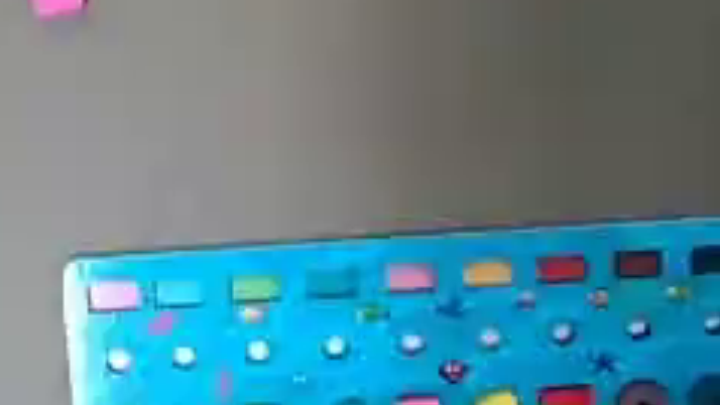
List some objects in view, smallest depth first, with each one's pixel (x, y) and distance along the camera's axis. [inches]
- pink block: [397, 276], 23.2 in
- pink block: [101, 294], 23.3 in

